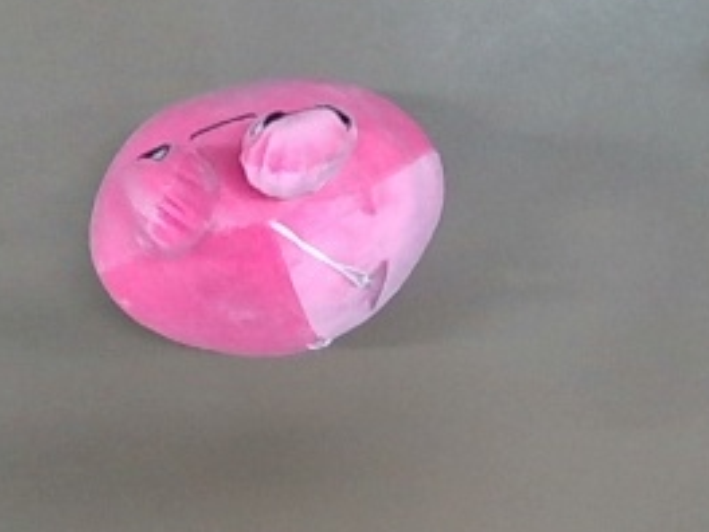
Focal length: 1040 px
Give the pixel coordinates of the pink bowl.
I can't find the pink bowl in this picture.
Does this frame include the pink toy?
yes
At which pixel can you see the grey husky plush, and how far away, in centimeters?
I don't see any grey husky plush in this image.
